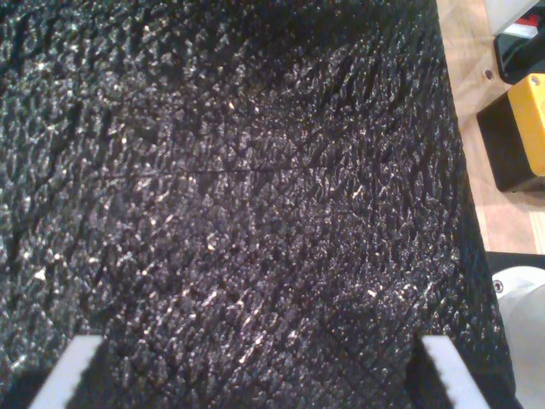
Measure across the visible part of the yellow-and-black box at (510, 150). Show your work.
Actual size ~ 7.5 cm
Opposite edges: (510, 88), (510, 191)
Apparent size = 191 - 88 = 103 px
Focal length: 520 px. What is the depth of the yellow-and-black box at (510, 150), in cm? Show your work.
Distance from the camera = focal length * actual size / apparent size = 520 * 7.5 / 103 = 37.9 cm
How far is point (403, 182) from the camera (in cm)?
26.6
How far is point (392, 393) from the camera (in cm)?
22.4
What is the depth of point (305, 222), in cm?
23.9
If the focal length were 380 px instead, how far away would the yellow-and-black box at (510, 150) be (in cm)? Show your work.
Distance from the camera = focal length * actual size / apparent size = 380 * 7.5 / 103 = 27.7 cm
